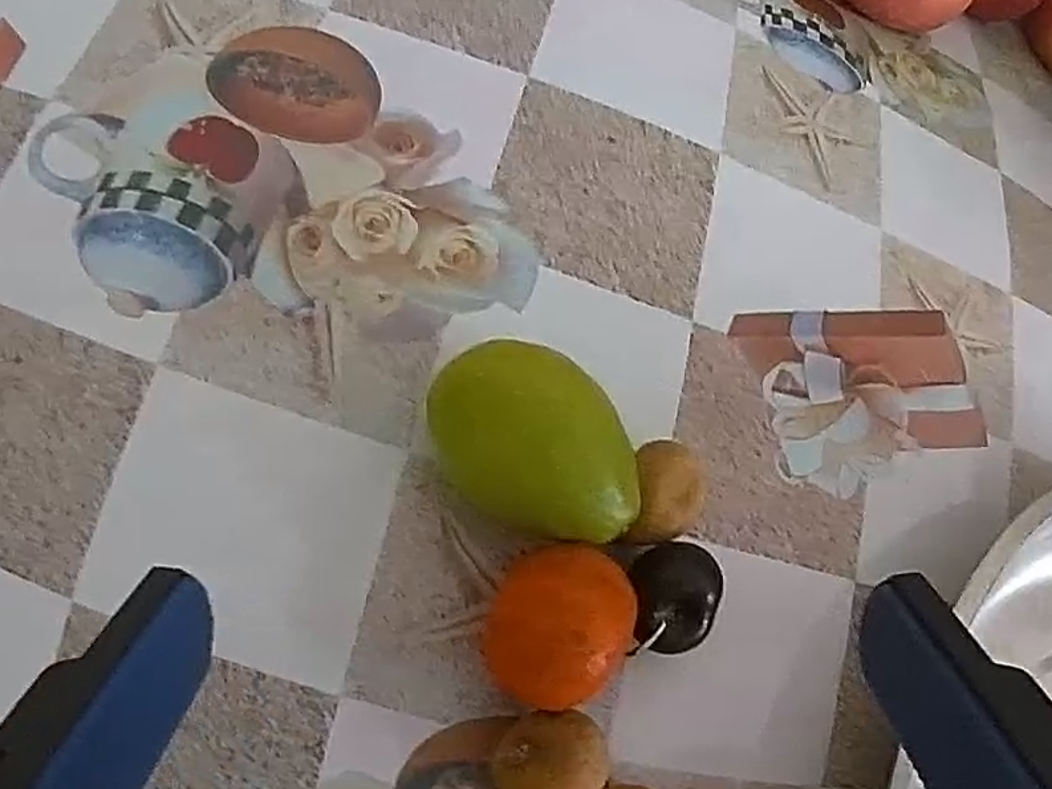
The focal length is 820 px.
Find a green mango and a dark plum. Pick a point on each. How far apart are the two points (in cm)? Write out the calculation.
Green mango: at (529, 438), depth ≈ 17.3 cm
Dark plum: at (678, 597), depth ≈ 17.8 cm
Offset in the image plane ≈ 5.1 cm
Depth offset = 17.8 − 17.3 = 0.5 cm
Distance = √(offset in the image plane² + depth offset²) = √(5.1² + 0.5²) = 5.1 cm
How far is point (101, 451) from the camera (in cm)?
17.5
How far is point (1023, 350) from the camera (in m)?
0.27
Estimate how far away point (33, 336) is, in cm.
17.8
